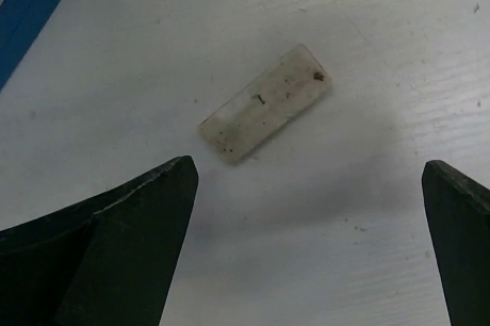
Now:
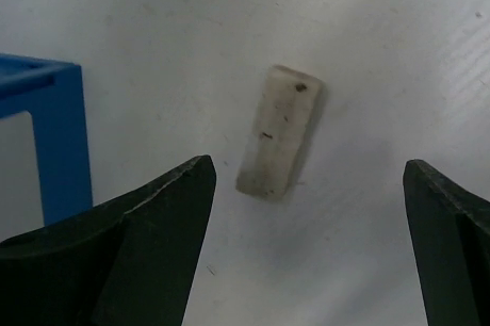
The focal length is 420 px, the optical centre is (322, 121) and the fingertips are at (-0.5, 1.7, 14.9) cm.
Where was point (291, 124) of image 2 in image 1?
[288, 101]
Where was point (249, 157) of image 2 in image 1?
[231, 109]
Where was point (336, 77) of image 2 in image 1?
[346, 85]
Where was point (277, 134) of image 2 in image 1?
[270, 103]
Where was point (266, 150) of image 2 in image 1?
[251, 112]
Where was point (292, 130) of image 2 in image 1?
[285, 107]
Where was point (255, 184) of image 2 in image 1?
[219, 136]
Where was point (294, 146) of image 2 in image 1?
[278, 122]
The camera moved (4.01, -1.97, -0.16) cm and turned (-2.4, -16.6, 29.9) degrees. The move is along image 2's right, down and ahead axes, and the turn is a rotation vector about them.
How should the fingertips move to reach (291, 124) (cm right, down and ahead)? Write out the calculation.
In image 1: (288, 101)
Lens distortion: small
Corrected for the turn = (288, 101) rotated by (2.4, 16.6, -29.9) degrees = (395, 72)
Disparity in x = 395 - 291 = 104 px
Pixels from centre = 395 - 322 = 73 px
Depth = (focal length × move right - pixels from centre × move ahead) / disparity = (420 × 4.01 - 73 × (-0.16)) / 104 = (1684.2 - (-11.68)) / 104 = 1695.88 / 104 = 16.3 cm
Right of the camera = (x - centre x) × depth / focal length = (291 - 322) × 16.3 / 420 = -1.2 cm
Down from the camera = (y - centre y) × depth / focal length = (124 - 121) × 16.3 / 420 = 0.1 cm
Offset = (right, down, depth) - fingertips = (-1.2, 0.1, 16.3) - (-0.5, 1.7, 14.9) = (-0.7, -1.6, 1.4) cm
Between the fingers? no
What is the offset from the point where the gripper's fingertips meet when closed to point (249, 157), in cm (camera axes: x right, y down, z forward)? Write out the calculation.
In image 1: (231, 109)
Lens distortion: small
Corrected for the turn = (231, 109) rotated by (2.4, 16.6, -29.9) degrees = (350, 108)
Disparity in x = 350 - 249 = 101 px
Pixels from centre = 350 - 322 = 28 px
Depth = (focal length × move right - pixels from centre × move ahead) / disparity = (420 × 4.01 - 28 × (-0.16)) / 101 = (1684.2 - (-4.48)) / 101 = 1688.68 / 101 = 16.7 cm
Right of the camera = (x - centre x) × depth / focal length = (249 - 322) × 16.7 / 420 = -2.9 cm
Down from the camera = (y - centre y) × depth / focal length = (157 - 121) × 16.7 / 420 = 1.4 cm
Offset = (right, down, depth) - fingertips = (-2.9, 1.4, 16.7) - (-0.5, 1.7, 14.9) = (-2.4, -0.3, 1.8) cm
Between the fingers? maybe
